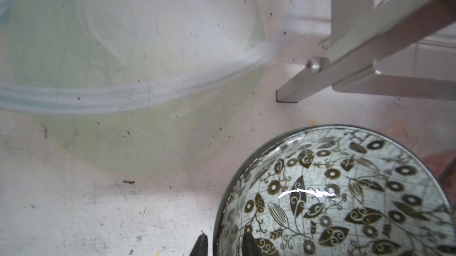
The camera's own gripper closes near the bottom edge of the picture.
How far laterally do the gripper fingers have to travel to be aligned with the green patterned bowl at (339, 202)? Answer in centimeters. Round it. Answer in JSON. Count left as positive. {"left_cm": -8}
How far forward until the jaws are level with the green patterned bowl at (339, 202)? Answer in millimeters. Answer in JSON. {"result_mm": 33}
